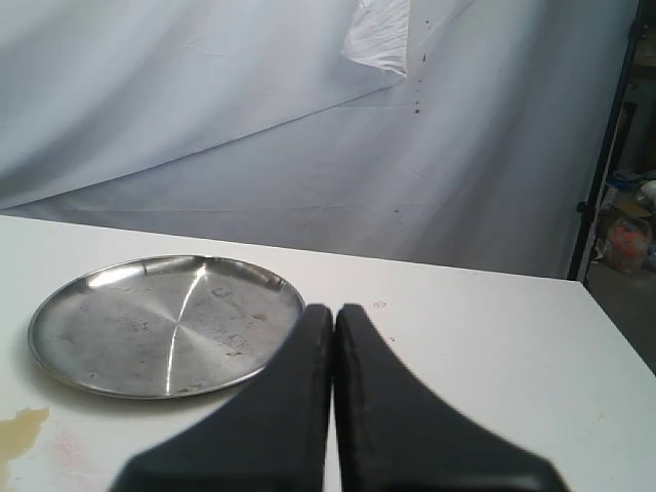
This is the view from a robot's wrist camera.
1. What's the range from the camera to the spill located at [18, 432]?
37.9 cm.
2. From where this photo was taken, how far away is the dark pole located at [608, 137]?
113.6 cm.
3. i need the depth for the spot at pixel [22, 214]
131.6 cm.
